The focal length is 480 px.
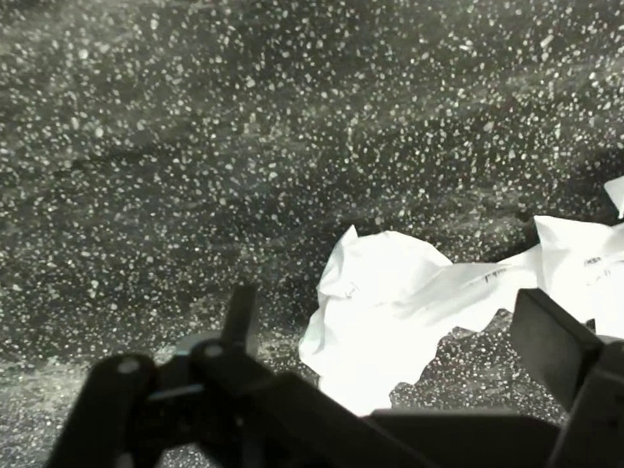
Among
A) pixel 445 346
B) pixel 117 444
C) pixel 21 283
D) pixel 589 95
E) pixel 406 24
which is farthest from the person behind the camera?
pixel 445 346

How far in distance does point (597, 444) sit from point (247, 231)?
17.8 cm

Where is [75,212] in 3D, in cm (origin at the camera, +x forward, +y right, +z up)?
(22.2, -11.2, 1.0)

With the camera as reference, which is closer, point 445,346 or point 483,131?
point 483,131

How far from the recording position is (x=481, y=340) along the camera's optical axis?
0.288 m

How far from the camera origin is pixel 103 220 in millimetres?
225

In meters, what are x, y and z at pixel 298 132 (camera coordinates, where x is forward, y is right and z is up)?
(0.211, -0.006, 0.045)

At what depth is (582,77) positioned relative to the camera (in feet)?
0.686

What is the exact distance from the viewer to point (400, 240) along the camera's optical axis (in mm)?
231

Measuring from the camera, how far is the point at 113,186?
0.217m

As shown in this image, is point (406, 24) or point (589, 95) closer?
point (406, 24)

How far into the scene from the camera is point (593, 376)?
10.0 cm

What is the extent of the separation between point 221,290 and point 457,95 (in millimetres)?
149

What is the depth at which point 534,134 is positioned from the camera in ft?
0.726

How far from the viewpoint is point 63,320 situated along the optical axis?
0.832 ft

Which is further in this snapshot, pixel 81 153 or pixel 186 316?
pixel 186 316

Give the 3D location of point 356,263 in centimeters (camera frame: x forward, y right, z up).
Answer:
(21.9, 2.0, -1.4)

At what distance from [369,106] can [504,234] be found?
0.331ft

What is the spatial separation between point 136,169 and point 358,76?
106 millimetres

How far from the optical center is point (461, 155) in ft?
0.734

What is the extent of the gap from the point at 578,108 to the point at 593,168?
0.034m

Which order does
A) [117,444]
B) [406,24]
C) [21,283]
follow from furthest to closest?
[21,283] > [406,24] > [117,444]

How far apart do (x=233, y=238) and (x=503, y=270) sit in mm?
133
